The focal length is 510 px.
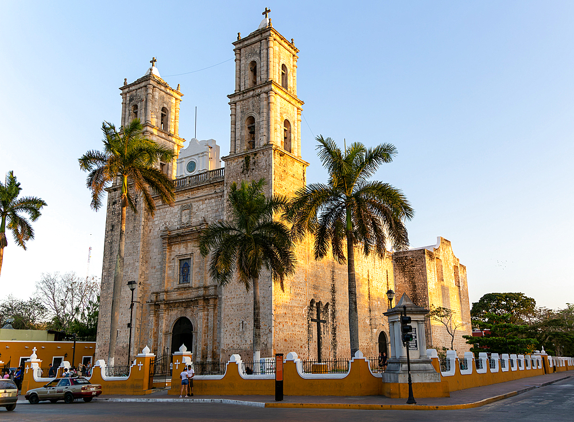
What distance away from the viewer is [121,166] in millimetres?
23766

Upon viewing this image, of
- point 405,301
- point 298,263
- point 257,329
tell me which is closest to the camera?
point 405,301

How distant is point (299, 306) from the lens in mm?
26219

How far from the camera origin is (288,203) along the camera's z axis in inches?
835

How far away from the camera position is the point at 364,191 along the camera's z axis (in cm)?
1944

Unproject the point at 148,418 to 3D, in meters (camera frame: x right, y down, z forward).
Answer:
(-3.14, 4.72, 11.56)

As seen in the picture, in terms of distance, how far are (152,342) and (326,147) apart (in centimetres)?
1561

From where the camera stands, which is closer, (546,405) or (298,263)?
(546,405)

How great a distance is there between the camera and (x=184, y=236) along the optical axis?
28.8m

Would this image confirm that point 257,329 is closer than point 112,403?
No

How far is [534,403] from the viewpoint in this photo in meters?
14.0

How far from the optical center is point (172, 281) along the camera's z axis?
94.7ft

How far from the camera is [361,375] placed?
52.4ft

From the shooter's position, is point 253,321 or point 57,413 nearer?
point 57,413

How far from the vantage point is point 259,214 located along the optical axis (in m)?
22.1

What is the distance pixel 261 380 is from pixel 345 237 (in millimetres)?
6530

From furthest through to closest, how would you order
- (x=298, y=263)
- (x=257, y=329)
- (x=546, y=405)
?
(x=298, y=263)
(x=257, y=329)
(x=546, y=405)

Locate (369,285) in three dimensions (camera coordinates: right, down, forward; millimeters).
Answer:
(5664, 5091, 34969)

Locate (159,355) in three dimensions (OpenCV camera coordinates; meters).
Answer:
(-6.91, 7.80, 27.53)

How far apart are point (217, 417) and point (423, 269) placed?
92.4ft

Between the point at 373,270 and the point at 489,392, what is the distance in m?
19.1

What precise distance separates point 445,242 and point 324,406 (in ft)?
101

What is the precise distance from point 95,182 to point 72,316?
98.1 feet
